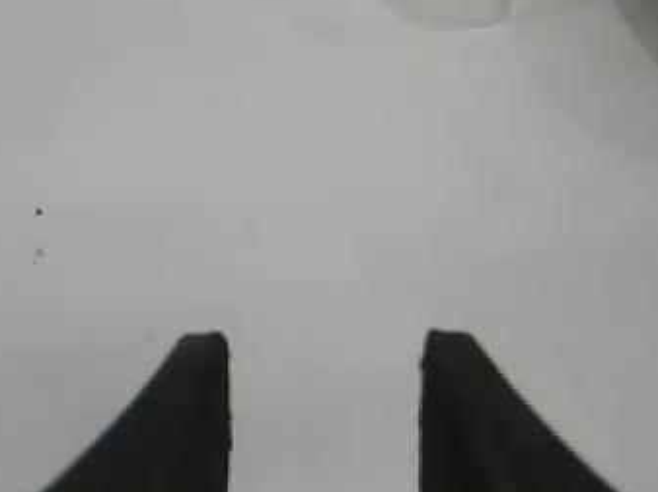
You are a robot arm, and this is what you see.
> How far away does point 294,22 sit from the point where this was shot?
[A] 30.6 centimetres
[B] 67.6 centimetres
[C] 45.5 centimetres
[C]
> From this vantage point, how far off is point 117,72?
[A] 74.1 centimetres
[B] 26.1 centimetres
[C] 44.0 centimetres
[C]
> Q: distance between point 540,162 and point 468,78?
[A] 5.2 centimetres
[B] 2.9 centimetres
[A]
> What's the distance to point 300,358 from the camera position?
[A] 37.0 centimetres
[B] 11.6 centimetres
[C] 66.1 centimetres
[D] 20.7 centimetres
[A]
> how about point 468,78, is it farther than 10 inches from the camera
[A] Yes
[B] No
[A]
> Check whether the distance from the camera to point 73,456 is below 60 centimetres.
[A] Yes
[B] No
[A]
